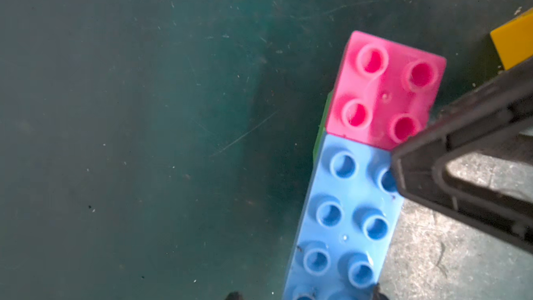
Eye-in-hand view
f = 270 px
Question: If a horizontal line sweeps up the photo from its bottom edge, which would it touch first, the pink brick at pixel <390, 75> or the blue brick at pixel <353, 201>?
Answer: the blue brick

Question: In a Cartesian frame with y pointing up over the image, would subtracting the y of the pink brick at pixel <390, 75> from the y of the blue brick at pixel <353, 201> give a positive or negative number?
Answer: negative

